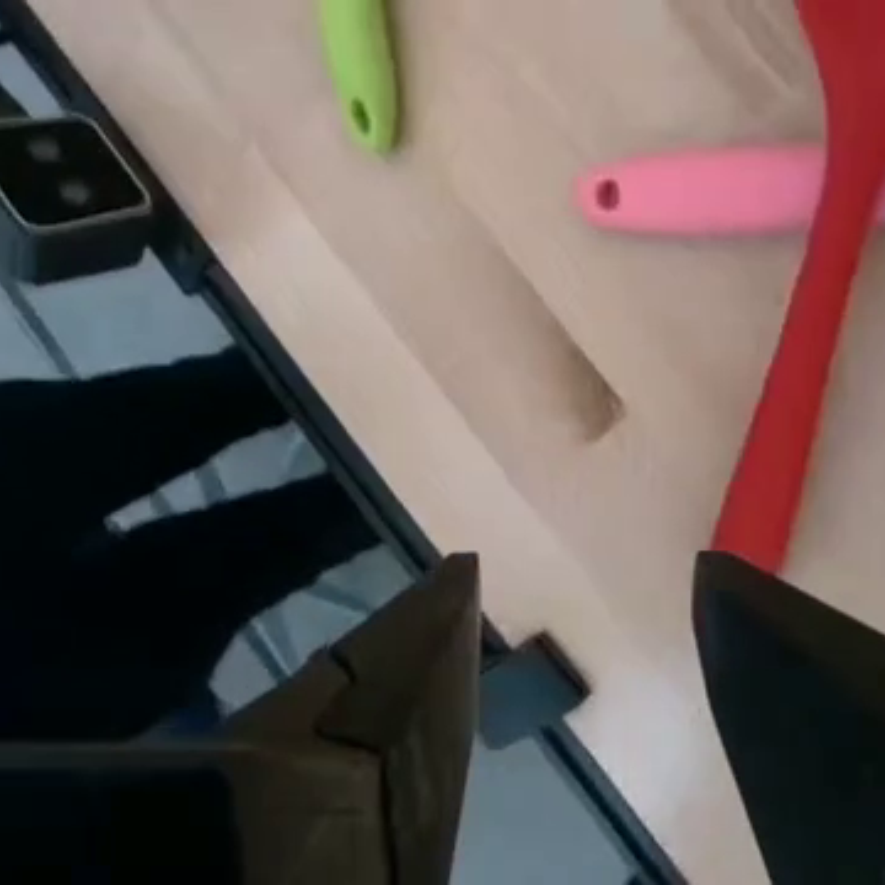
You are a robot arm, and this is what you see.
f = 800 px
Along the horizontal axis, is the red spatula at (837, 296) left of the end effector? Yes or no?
No

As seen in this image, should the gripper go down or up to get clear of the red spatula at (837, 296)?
down

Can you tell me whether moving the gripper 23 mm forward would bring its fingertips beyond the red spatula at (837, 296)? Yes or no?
No

